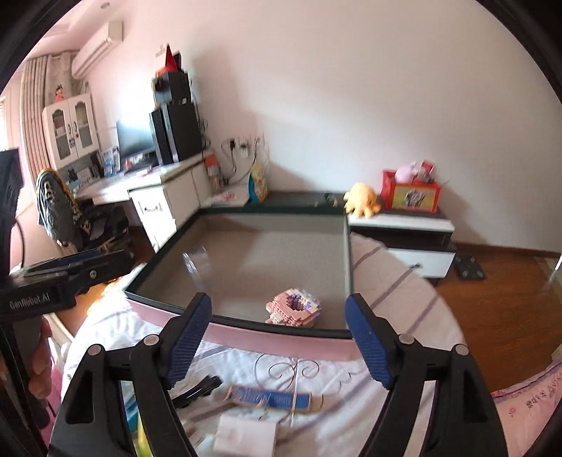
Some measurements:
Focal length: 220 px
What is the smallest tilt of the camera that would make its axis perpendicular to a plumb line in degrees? ~32°
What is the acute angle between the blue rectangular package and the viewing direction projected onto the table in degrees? ~78°
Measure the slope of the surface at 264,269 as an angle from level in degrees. ~0°
